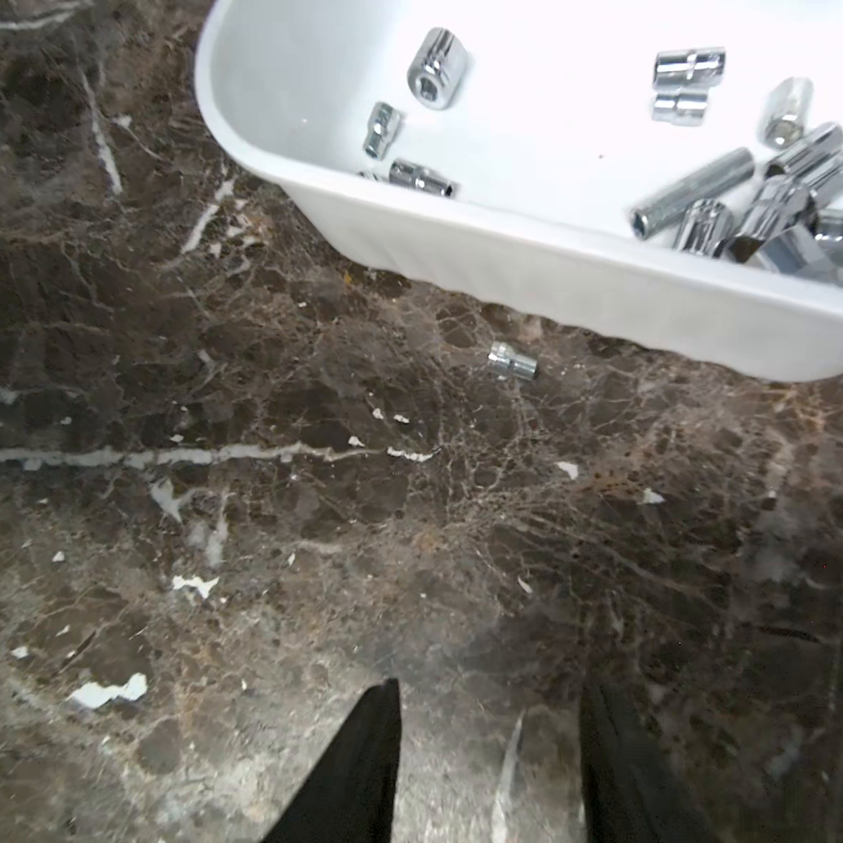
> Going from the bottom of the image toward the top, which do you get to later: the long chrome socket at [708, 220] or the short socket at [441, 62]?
the short socket
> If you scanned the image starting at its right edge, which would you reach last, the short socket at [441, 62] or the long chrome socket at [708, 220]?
the short socket
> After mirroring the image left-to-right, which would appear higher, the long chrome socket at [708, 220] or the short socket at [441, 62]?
the short socket
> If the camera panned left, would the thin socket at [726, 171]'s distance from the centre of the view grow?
yes
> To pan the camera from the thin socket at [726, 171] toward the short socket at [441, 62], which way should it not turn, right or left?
right
